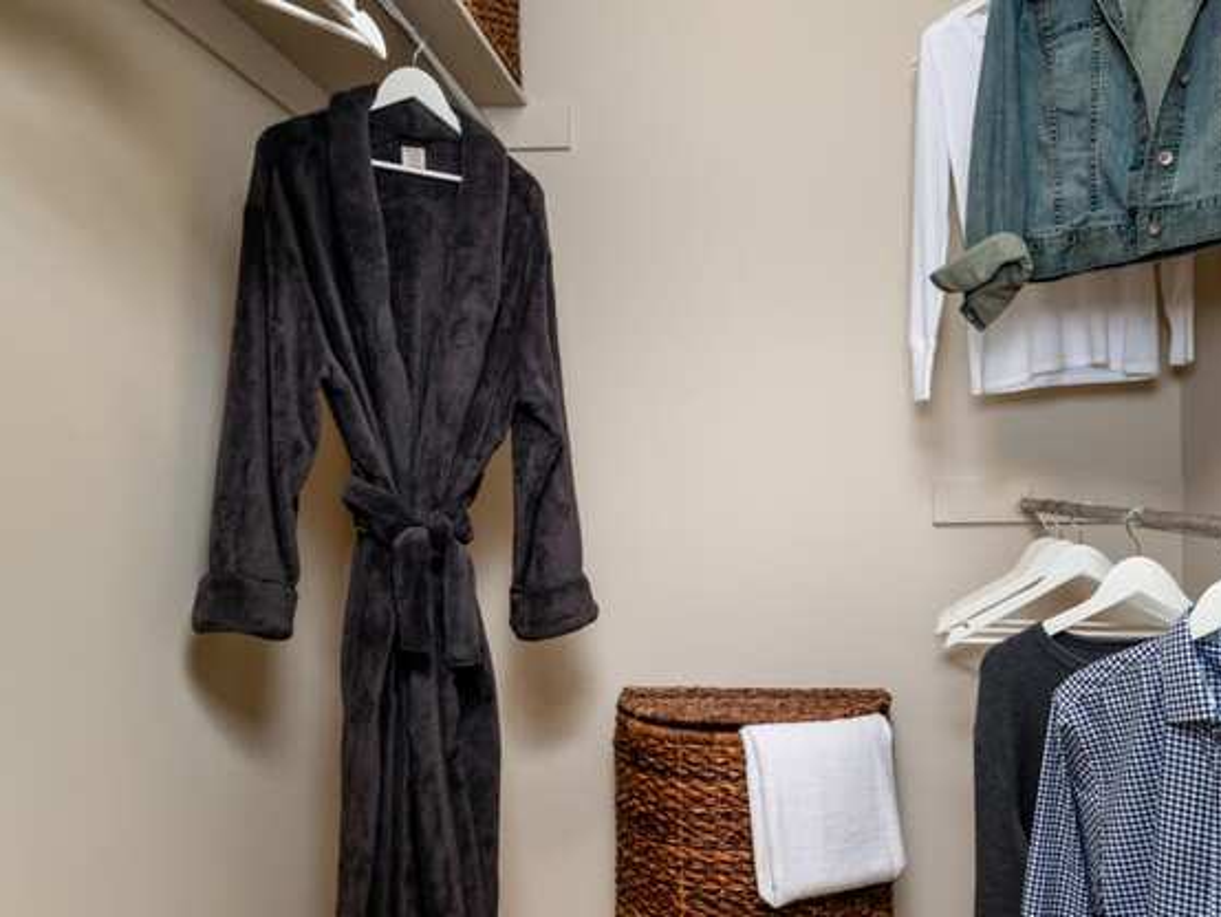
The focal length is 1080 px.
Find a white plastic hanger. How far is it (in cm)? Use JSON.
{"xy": [1050, 583], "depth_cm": 152.1}
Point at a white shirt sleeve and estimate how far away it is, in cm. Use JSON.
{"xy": [928, 221], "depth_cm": 171.1}
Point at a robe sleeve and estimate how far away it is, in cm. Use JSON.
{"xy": [263, 430], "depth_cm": 133.9}
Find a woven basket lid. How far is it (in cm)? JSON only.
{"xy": [748, 706], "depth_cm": 174.5}
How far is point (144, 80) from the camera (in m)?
1.315
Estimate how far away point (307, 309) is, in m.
1.390
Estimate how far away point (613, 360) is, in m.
1.944
